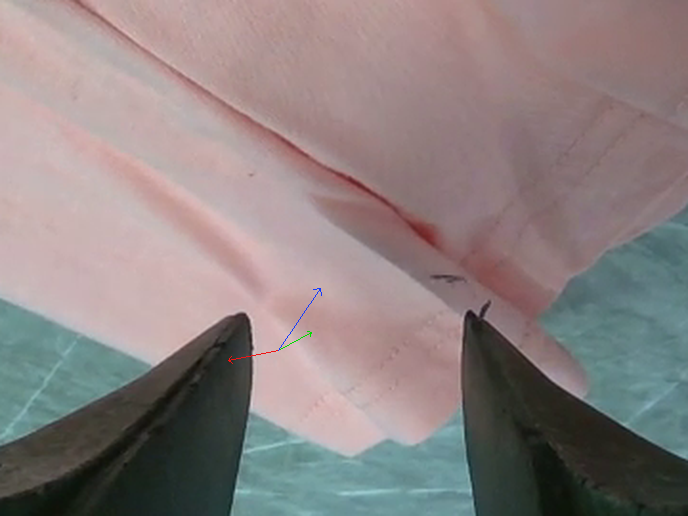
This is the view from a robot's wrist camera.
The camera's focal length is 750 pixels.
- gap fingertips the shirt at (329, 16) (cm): 6.1
